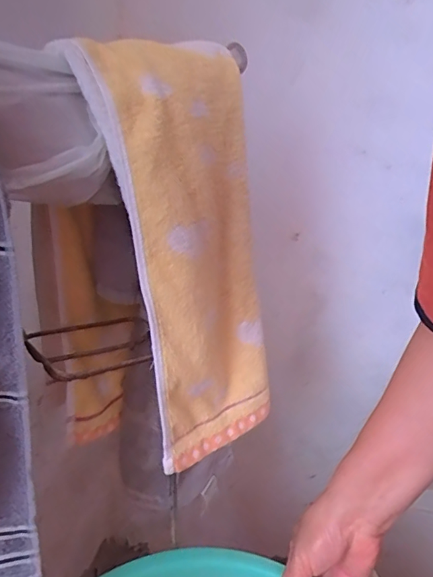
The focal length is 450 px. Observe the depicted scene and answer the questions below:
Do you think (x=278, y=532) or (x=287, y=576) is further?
(x=278, y=532)

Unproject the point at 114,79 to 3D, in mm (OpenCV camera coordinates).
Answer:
(-68, -140, 300)

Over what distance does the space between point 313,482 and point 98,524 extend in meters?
0.440

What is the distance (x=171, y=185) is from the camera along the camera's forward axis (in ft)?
1.067

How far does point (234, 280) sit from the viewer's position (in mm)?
413

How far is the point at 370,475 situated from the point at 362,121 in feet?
1.684

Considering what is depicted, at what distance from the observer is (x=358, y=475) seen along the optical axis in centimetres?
39.8

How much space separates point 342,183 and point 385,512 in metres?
0.487

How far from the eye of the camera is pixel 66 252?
0.358 m

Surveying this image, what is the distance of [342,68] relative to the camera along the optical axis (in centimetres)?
65.8

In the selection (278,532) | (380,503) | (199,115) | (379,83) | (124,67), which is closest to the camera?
(124,67)

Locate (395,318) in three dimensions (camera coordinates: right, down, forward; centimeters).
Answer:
(31.2, 5.2, 78.0)

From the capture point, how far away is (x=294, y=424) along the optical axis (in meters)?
0.834

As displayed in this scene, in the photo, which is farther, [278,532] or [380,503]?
[278,532]

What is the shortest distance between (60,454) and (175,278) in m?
0.499

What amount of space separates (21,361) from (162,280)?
110 mm

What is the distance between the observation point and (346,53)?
65.2 centimetres

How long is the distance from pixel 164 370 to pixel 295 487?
0.641 meters

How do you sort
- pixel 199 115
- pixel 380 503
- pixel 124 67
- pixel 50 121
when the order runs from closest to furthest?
1. pixel 50 121
2. pixel 124 67
3. pixel 199 115
4. pixel 380 503

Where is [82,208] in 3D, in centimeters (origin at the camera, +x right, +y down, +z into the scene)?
(-9.8, -5.9, 33.0)

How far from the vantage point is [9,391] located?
0.944ft

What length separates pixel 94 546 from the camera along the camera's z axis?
916 mm

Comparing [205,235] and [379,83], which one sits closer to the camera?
[205,235]
